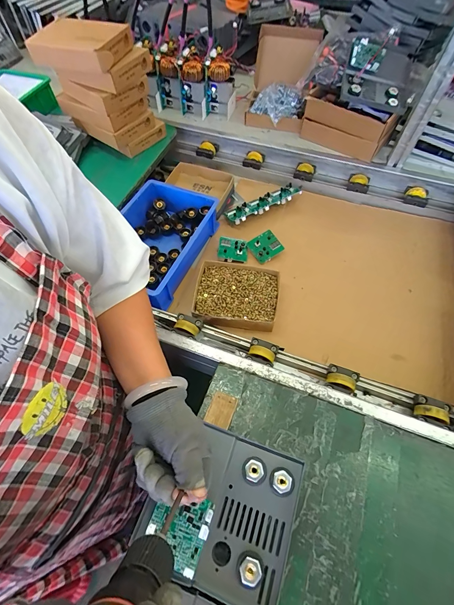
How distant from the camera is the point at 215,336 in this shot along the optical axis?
57.4 cm

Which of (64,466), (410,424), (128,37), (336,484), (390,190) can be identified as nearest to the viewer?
(64,466)

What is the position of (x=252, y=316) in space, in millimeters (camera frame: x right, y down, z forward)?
(51, 28, 577)

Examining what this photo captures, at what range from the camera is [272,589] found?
325 mm

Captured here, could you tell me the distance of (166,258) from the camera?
678 mm

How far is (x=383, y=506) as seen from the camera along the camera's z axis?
1.279 feet

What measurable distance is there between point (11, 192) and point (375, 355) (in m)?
0.614

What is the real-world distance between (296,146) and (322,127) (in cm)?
7.8

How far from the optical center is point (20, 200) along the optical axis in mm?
190

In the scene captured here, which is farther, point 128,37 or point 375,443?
point 128,37

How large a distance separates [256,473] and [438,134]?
0.881 m

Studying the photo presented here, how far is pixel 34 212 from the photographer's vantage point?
0.200 metres

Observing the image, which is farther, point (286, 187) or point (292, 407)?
point (286, 187)

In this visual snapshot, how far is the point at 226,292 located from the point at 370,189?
50.9cm

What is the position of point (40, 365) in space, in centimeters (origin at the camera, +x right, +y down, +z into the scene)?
(-12.2, 4.1, 19.2)

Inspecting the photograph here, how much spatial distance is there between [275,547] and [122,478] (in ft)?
0.659

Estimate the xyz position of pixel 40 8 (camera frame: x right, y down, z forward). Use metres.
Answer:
(-0.626, -0.991, 0.949)

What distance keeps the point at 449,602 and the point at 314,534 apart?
163 millimetres

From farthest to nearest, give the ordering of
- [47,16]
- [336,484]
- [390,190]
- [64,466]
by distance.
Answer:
[47,16], [390,190], [336,484], [64,466]

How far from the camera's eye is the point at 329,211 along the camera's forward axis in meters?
0.776

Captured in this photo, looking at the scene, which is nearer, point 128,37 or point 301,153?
point 128,37

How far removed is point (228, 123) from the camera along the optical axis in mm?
875

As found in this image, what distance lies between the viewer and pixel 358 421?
1.453 ft
